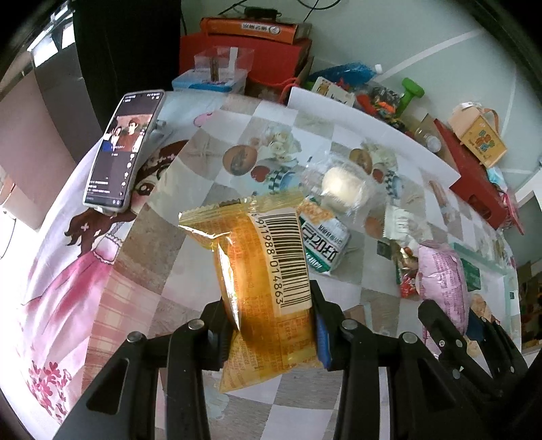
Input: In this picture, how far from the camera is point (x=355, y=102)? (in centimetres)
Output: 40.8 centimetres
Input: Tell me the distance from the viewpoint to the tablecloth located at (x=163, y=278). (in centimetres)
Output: 16.5 centimetres
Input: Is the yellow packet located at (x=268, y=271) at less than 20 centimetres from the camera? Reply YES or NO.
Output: YES
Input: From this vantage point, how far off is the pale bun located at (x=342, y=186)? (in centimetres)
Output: 20.4 centimetres
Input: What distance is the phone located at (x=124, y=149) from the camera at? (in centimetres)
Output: 18.5 centimetres
